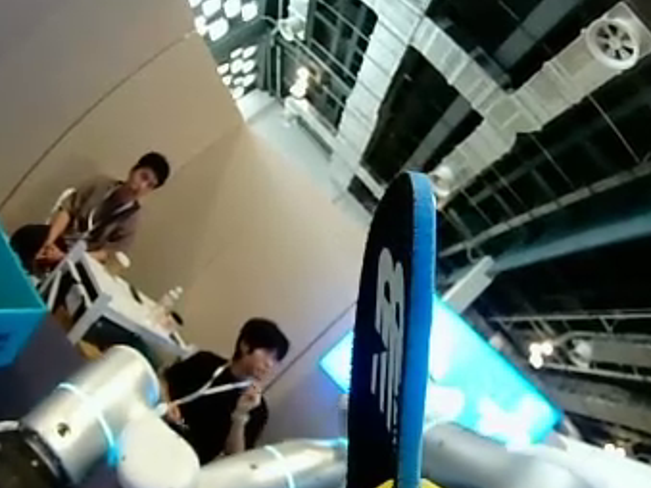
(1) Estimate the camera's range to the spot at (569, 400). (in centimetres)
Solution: About 645.9 cm.
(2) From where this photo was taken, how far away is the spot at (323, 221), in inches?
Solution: Close to 95.5 in.
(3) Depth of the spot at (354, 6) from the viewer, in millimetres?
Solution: The camera is 5627 mm from the spot at (354, 6).
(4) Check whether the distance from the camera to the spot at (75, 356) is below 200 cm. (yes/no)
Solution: Yes
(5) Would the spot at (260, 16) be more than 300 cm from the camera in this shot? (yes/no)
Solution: Yes
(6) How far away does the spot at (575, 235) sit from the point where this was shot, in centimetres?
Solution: Approximately 504.5 cm.
